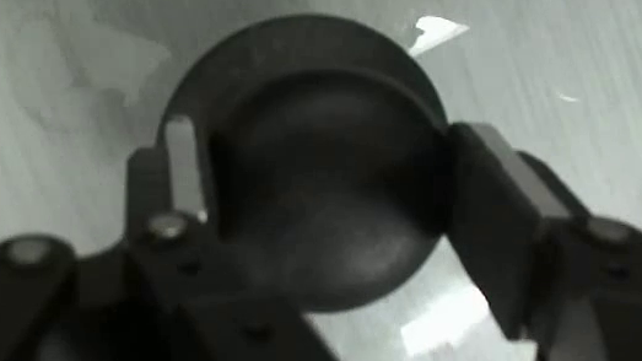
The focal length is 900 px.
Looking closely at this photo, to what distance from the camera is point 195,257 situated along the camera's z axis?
0.121m

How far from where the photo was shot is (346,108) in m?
0.159

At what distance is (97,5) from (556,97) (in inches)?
4.42

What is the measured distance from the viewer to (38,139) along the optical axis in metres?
0.212

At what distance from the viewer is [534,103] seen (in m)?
0.229

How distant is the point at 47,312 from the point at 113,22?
0.112m

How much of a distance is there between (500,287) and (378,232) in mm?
21

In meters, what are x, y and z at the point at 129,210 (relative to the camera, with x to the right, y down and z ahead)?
(-0.029, 0.005, 0.137)

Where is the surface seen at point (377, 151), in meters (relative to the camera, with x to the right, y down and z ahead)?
(0.009, -0.005, 0.161)

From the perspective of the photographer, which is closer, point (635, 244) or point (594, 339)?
point (594, 339)

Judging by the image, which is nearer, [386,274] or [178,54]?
[386,274]

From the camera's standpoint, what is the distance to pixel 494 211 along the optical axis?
0.158m

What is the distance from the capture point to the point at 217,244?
0.406 feet

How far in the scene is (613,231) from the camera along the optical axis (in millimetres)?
136

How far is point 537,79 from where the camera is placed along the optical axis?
227 millimetres

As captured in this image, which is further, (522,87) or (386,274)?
(522,87)

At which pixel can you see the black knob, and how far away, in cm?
(324,251), 16.1 cm

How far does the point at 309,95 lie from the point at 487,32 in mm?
79
